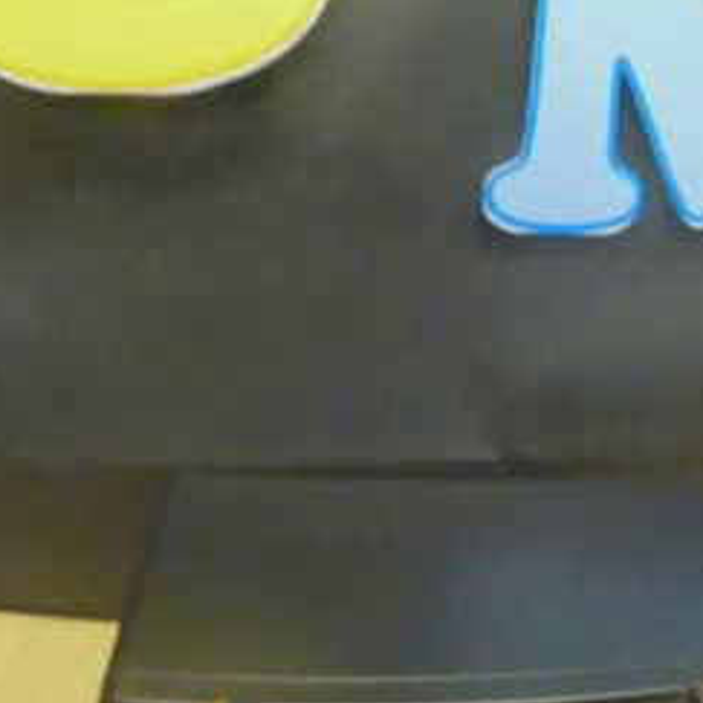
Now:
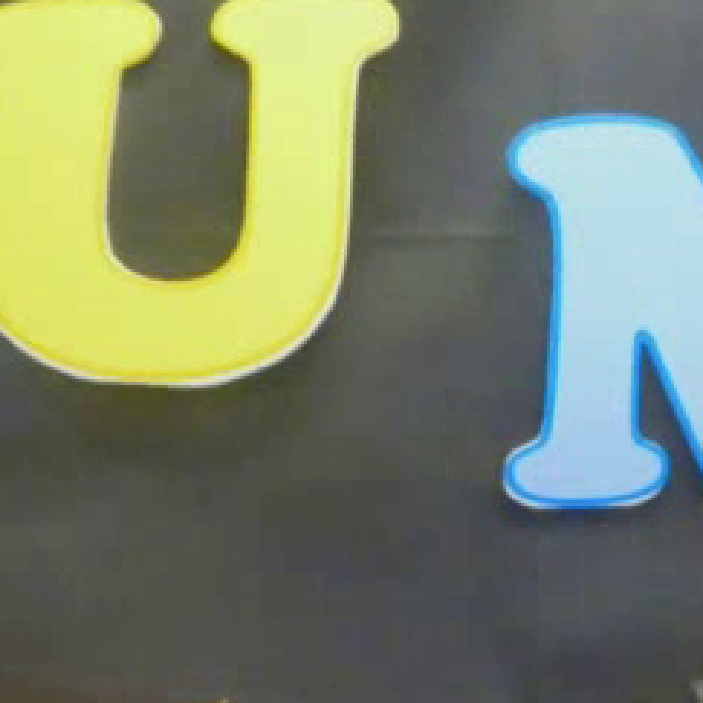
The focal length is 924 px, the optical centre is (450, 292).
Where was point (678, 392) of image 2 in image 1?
[654, 121]
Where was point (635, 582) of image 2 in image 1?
[606, 320]
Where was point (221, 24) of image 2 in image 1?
out of view
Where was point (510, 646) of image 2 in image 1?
[481, 384]
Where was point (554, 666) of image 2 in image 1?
[523, 407]
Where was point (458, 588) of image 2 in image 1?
[430, 321]
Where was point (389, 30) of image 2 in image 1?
out of view
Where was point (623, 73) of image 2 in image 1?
out of view
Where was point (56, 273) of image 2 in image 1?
out of view
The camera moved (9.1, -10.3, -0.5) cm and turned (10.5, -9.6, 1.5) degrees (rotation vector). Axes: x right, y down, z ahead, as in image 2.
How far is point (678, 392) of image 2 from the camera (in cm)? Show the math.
Same point in image 1: (654, 121)
Lens distortion: too large to triangulate
Estimated depth ≈ 64.6 cm
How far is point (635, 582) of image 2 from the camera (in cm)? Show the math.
Same point in image 1: (606, 320)
Lens distortion: too large to triangulate
Estimated depth ≈ 64.0 cm
